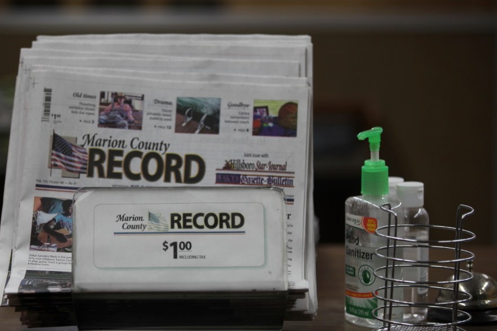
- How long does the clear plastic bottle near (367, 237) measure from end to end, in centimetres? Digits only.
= 19
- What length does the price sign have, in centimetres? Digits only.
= 15
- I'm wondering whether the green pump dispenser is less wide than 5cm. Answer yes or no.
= Yes
